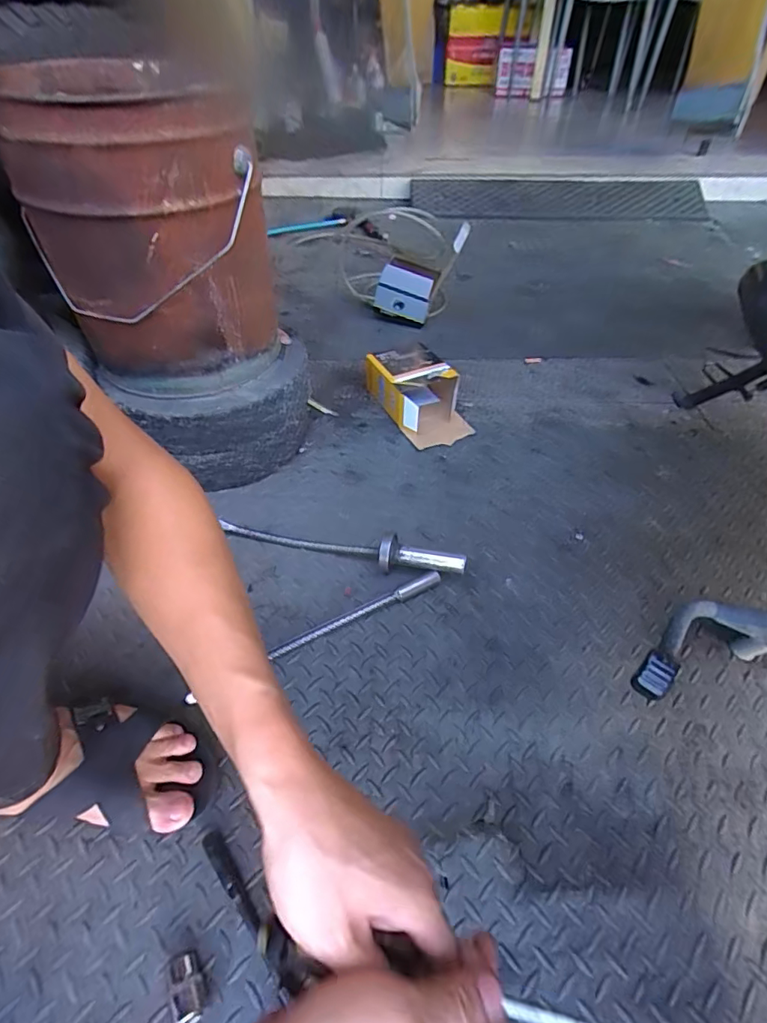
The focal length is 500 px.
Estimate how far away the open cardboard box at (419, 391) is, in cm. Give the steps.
Edge pixels: (405, 347), (432, 448)
Real size ≈ 19.6 cm
Apparent size = √((432 − 405)² + (448 − 347)²) = 105 px
Distance from the camera = focal length × real size ÷ apparent size = 500 × 19.6 ÷ 105 = 93.3 cm
